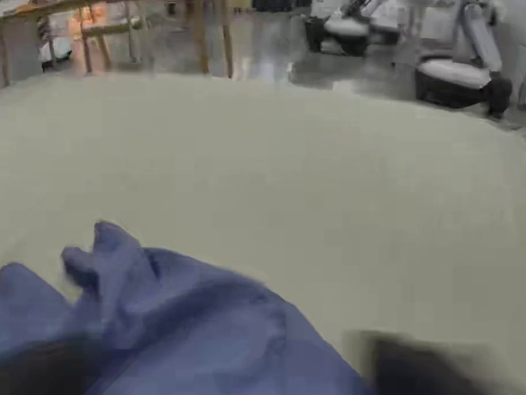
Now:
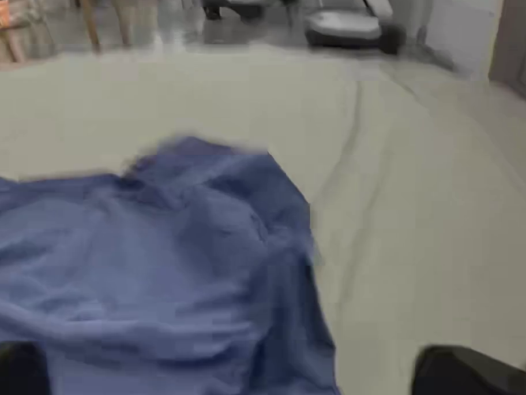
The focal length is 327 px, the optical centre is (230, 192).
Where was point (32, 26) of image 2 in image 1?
[129, 32]
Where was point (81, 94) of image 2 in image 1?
[215, 132]
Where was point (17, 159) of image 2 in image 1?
[141, 216]
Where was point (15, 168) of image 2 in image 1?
[141, 232]
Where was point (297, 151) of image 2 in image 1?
[497, 266]
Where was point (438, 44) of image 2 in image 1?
out of view
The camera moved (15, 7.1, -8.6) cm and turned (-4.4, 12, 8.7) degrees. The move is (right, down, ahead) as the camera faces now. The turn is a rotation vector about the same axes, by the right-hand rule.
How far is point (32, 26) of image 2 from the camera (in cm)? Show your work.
Match in image 1: (129, 32)
Lens distortion: too large to triangulate
Estimated depth ≈ 228.3 cm
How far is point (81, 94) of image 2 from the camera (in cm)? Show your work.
Match in image 1: (215, 132)
Lens distortion: too large to triangulate
Estimated depth ≈ 60.7 cm
